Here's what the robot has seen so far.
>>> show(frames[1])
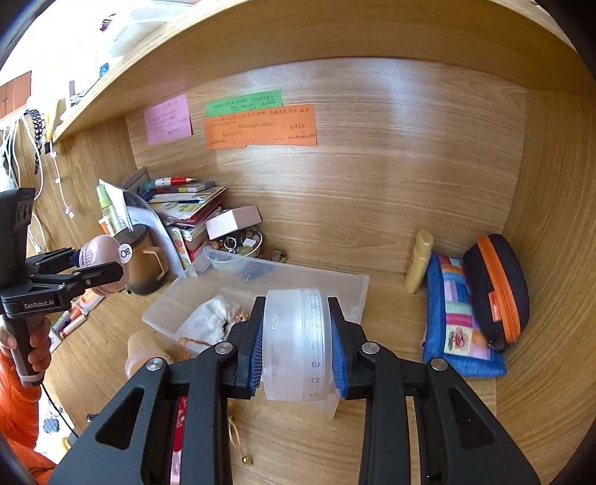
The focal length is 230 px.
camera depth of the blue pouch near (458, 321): 212 mm
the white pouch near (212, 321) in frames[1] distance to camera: 269 mm
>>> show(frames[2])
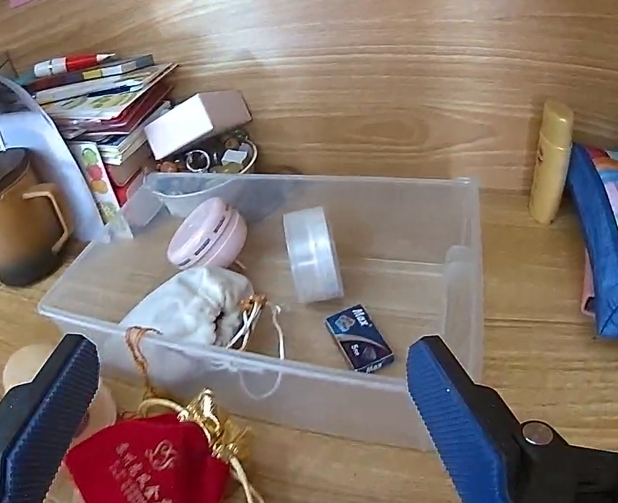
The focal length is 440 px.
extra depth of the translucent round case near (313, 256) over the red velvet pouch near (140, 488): 118 mm
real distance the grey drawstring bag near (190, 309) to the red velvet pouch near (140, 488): 122 mm
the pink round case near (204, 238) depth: 305 mm
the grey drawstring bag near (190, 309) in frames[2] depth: 264 mm
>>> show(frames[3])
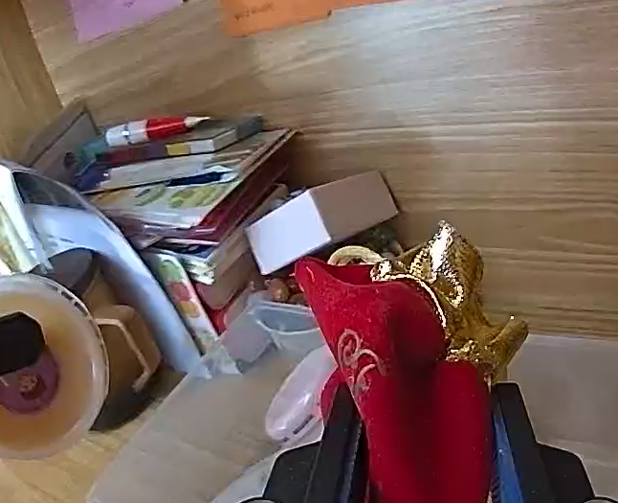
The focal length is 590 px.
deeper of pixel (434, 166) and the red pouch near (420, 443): Pixel (434, 166)
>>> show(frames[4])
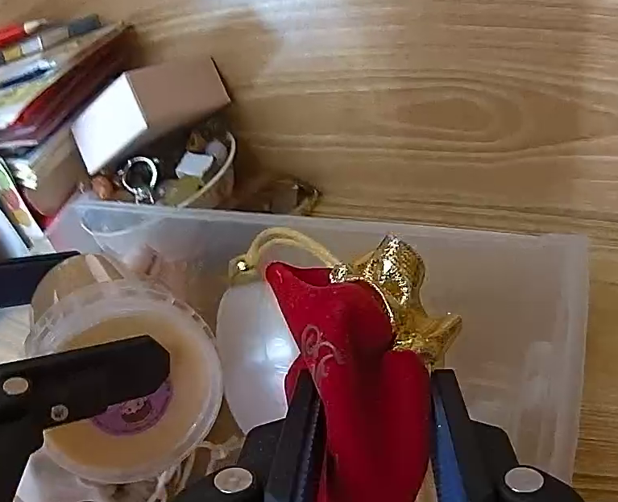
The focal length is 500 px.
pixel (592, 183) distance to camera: 245 mm
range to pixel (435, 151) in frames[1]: 253 mm
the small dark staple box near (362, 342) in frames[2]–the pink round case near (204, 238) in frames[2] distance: 129 mm
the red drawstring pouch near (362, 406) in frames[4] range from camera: 100 mm
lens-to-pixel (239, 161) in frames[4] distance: 340 mm
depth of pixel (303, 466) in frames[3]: 92 mm
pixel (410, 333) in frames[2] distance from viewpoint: 294 mm
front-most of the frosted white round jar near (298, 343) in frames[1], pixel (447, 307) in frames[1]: The frosted white round jar near (298, 343) in frames[1]
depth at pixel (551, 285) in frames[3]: 366 mm
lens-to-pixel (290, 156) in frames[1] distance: 342 mm
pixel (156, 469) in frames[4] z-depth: 151 mm
